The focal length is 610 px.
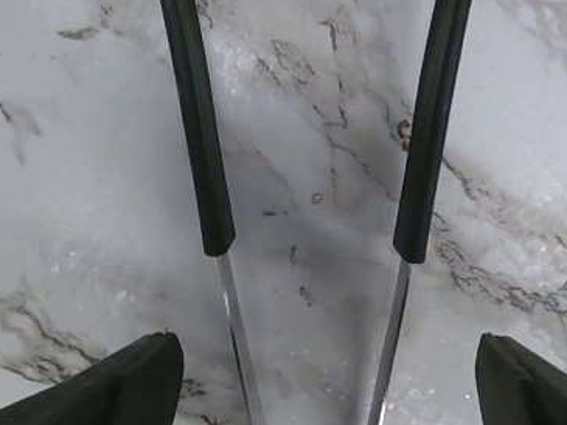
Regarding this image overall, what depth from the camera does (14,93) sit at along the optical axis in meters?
0.169

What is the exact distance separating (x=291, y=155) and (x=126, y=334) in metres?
0.069

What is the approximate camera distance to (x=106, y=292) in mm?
175

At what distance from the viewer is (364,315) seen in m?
0.176

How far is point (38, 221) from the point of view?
173mm

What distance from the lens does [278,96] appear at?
0.168m

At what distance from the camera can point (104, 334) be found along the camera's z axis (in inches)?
6.96

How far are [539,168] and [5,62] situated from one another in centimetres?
14.6

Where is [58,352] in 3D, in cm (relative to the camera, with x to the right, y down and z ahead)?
(-6.4, 4.0, 17.7)

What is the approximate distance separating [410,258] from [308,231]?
0.100 ft

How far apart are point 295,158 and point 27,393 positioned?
10.2 centimetres

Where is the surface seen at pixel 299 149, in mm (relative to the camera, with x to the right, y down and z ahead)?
(5, -17, 170)

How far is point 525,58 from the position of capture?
167mm

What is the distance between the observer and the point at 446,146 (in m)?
0.170

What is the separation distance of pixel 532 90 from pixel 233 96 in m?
0.083

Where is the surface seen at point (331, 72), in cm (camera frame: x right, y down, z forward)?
(1.3, -3.7, 16.8)

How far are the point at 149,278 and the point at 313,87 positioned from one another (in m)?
0.069

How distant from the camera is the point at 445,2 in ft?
0.496
